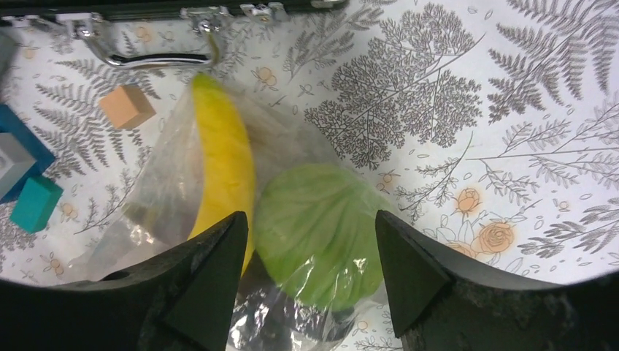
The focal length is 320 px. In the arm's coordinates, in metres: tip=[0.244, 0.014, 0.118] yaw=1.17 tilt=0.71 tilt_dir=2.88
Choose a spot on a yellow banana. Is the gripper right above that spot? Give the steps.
Yellow banana: at (226, 150)
Going straight down, the gripper lands at: (321, 193)
Offset right in the picture ≈ -0.057 m
Offset up in the picture ≈ 0.028 m
Picture right, in the arm's axes = (cos(yaw), sin(yaw)) = (cos(1.17), sin(1.17)) = (0.390, 0.921)
Picture up, in the arm's axes = (-sin(yaw), cos(yaw)) = (-0.921, 0.390)
Move = offset right * picture right + offset up * picture up = -0.057 * (0.390, 0.921) + 0.028 * (-0.921, 0.390) = (-0.048, -0.042) m
Target = tip + move = (0.244, 0.014) + (-0.048, -0.042) = (0.196, -0.028) m
Distance to move = sqrt((-0.048)^2 + (-0.042)^2) = 0.064 m
Lined up (within 0.02 m)? 0.064 >= 0.02, so no
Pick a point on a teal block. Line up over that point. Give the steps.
Teal block: at (41, 193)
Going straight down, the gripper lands at: (321, 193)
Offset right in the picture ≈ -0.256 m
Offset up in the picture ≈ -0.016 m
Picture right, in the arm's axes = (cos(yaw), sin(yaw)) = (cos(1.17), sin(1.17)) = (0.390, 0.921)
Picture up, in the arm's axes = (-sin(yaw), cos(yaw)) = (-0.921, 0.390)
Move = offset right * picture right + offset up * picture up = -0.256 * (0.390, 0.921) + (-0.016) * (-0.921, 0.390) = (-0.085, -0.242) m
Target = tip + move = (0.244, 0.014) + (-0.085, -0.242) = (0.159, -0.228) m
Distance to move = sqrt((-0.085)^2 + (-0.242)^2) = 0.256 m
Lined up before the move (within 0.02 m)? 0.256 >= 0.02, so no
